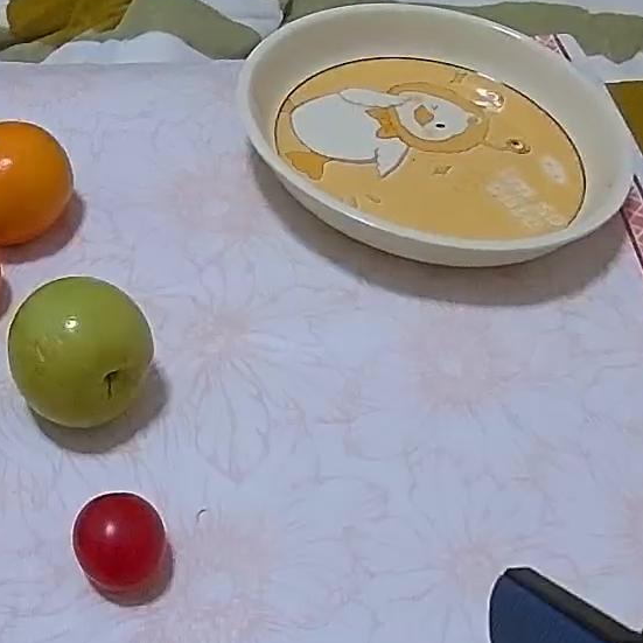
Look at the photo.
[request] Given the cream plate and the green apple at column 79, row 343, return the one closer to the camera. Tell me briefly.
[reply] The green apple is in front.
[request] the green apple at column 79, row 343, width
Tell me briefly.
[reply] Around 5.2 centimeters, I'd say.
